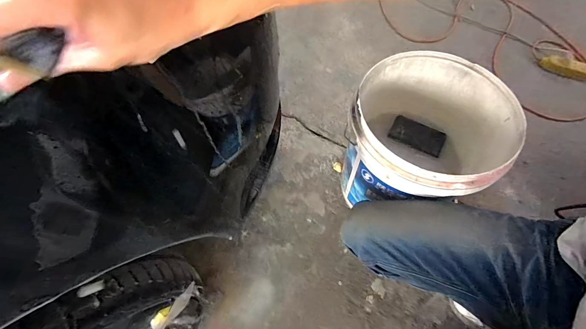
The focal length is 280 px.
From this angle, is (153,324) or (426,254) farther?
(426,254)

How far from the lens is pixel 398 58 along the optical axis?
1.993ft

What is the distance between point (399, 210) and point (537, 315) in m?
0.24

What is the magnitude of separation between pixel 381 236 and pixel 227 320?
483 mm

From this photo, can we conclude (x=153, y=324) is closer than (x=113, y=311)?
No

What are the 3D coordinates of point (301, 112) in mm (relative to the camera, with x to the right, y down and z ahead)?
(31, -188, 1000)

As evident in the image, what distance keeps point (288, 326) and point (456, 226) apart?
1.532 feet

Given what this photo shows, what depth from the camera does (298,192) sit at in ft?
2.81

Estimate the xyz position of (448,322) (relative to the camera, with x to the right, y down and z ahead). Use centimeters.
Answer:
(37.4, 38.1, 67.2)

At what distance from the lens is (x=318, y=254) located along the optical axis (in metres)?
0.78

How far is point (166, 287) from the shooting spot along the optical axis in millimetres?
401

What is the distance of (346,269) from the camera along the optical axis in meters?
0.75

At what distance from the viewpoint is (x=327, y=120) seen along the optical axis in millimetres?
971

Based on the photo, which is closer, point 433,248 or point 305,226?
point 433,248

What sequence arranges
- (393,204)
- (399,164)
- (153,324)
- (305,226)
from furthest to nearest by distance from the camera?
(305,226), (393,204), (399,164), (153,324)

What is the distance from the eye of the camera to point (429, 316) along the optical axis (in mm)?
684

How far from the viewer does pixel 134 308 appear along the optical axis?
13.48 inches

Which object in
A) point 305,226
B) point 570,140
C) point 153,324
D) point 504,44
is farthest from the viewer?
point 504,44

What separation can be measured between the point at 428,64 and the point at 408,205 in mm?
323

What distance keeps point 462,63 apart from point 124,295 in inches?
28.31

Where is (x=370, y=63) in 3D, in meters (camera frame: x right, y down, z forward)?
(0.309, -0.402, 1.110)

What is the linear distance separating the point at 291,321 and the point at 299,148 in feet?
1.64

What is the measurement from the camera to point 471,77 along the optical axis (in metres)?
0.60
